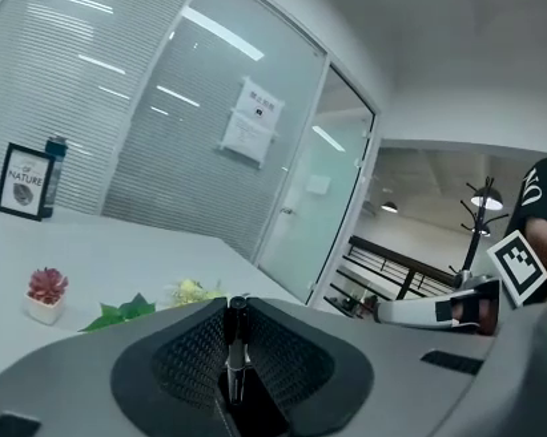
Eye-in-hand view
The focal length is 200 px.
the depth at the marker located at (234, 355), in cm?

10.3 centimetres, roughly.

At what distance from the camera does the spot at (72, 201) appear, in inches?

The spot at (72, 201) sits about 27.7 inches away.

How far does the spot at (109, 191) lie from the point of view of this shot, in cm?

Roughly 82.2 centimetres.

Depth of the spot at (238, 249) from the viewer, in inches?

The camera is 55.6 inches from the spot at (238, 249).

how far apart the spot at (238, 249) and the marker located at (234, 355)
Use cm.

Close to 133.6 centimetres.

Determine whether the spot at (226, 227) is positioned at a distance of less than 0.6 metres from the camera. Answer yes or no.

No.

